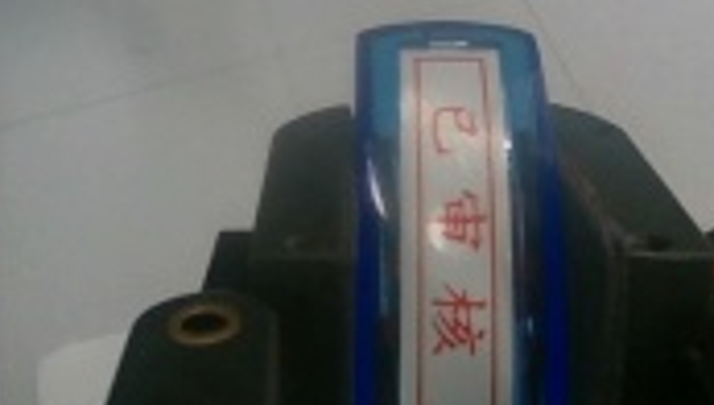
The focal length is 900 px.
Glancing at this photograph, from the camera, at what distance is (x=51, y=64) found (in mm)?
323

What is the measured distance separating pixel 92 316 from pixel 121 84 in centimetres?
8.9

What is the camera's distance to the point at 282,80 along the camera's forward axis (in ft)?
1.023

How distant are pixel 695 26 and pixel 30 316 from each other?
0.792 ft

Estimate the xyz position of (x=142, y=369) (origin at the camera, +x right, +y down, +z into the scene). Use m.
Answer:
(-0.015, 0.012, 0.066)

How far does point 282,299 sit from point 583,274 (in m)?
0.026

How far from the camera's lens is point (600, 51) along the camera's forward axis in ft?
1.019

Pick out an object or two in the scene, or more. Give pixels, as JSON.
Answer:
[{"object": "blue stamp", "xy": [460, 258]}]

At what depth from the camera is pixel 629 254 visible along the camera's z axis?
0.072 meters

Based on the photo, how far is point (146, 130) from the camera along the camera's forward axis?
0.305 metres

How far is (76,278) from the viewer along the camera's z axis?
0.905 feet

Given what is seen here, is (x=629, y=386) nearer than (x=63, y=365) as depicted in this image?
Yes

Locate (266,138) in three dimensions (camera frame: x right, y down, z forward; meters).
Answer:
(-0.030, -0.022, 0.300)

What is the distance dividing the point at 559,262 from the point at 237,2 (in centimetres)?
27.0

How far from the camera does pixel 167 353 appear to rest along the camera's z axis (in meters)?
0.068

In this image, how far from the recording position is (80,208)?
0.290 metres
